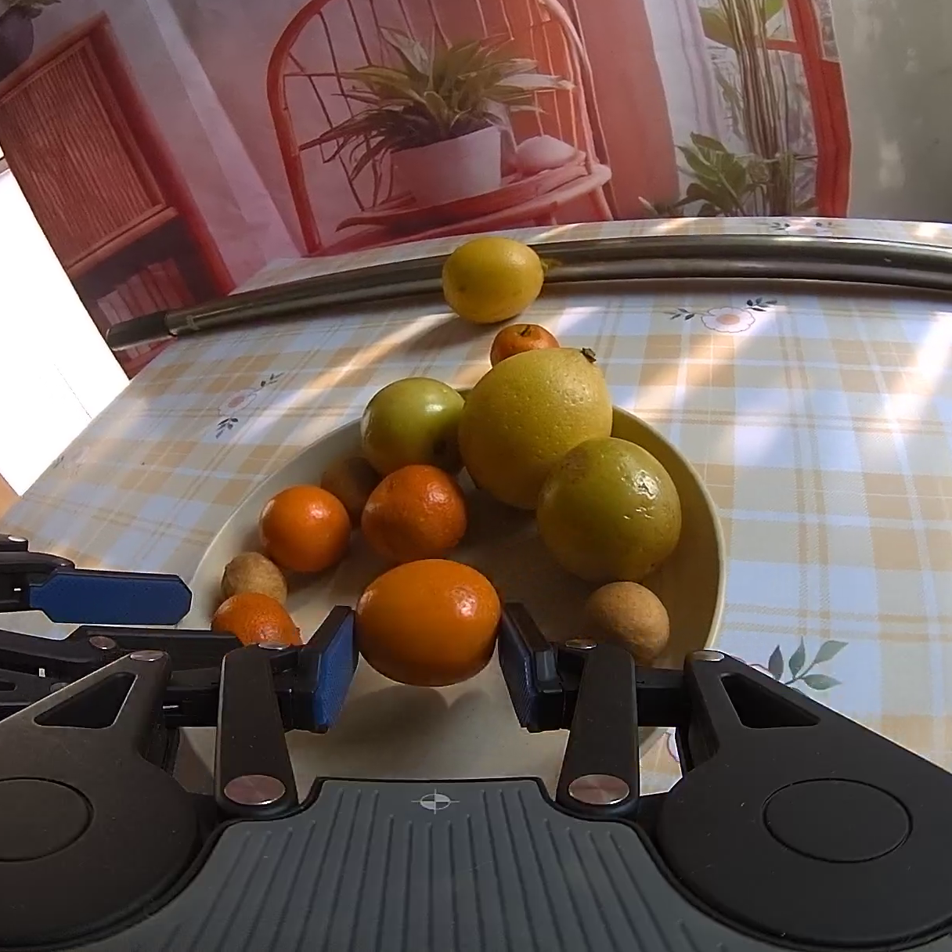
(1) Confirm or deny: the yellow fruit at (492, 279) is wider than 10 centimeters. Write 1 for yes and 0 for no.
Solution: 0
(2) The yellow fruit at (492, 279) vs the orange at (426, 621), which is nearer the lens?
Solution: The orange, it seems.
